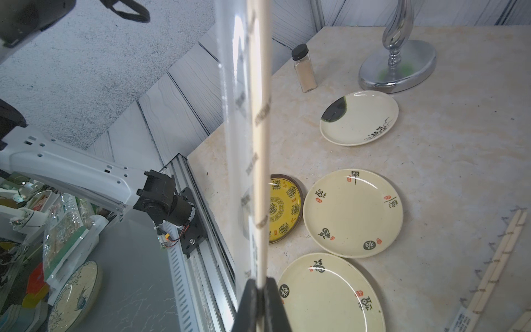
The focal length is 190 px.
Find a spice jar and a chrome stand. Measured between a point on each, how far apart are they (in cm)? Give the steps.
Spice jar: at (299, 53), depth: about 47.8 cm
Chrome stand: at (393, 69), depth: about 40.9 cm
Offset across the image: about 20.7 cm
Depth offset = 47.8 - 40.9 = 6.9 cm
Distance = sqrt(offset across the image^2 + depth offset^2) = sqrt(20.7^2 + 6.9^2) = 21.8 cm
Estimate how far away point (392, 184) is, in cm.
31.4
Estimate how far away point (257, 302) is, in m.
0.075
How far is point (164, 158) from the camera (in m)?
0.699
